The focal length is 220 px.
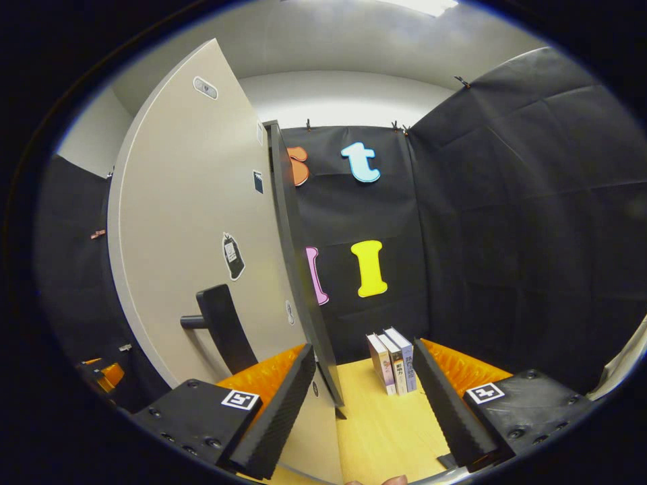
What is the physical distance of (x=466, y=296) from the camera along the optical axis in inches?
25.30

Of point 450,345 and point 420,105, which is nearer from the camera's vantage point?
point 450,345

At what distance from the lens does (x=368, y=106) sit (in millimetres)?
1017

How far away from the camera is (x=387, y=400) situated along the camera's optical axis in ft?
1.280

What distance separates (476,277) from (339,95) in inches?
50.84

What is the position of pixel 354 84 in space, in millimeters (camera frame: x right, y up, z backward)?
(150, 1175, -1031)

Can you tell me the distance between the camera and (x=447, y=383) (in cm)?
6.9

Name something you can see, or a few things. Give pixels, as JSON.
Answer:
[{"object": "cabinet door", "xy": [191, 236]}]

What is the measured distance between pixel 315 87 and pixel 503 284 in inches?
57.86

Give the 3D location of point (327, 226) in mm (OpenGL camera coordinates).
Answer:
(14, 72, -857)

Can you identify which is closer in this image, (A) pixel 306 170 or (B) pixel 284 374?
(B) pixel 284 374

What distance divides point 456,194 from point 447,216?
113 mm

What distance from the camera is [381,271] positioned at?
872mm

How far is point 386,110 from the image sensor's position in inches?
40.55

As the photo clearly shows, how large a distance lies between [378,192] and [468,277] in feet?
1.841

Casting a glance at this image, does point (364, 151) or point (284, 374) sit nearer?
point (284, 374)

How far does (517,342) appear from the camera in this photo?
0.378 meters

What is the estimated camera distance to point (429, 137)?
0.765 metres
